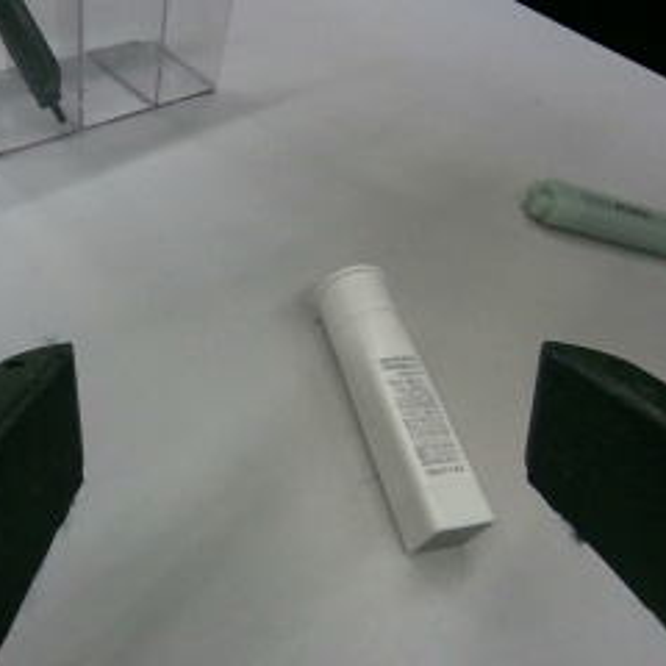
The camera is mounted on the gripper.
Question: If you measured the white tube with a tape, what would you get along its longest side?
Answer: Estimated 89 millimetres.

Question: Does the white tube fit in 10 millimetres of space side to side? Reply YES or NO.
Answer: NO

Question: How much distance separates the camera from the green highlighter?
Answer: I'd estimate 283 millimetres.

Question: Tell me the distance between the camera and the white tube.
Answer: It's 171 millimetres away.

